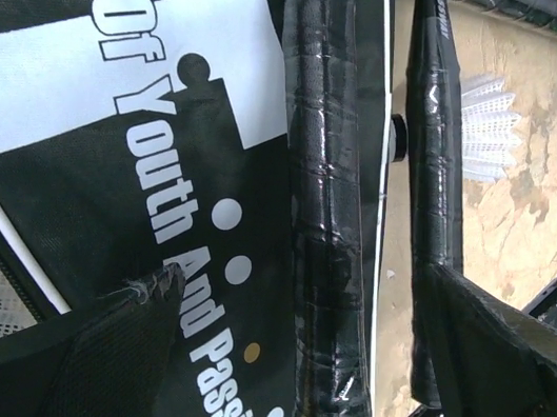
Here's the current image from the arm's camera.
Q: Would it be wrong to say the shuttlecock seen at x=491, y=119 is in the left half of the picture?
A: Yes
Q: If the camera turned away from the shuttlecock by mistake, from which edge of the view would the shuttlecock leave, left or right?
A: Right
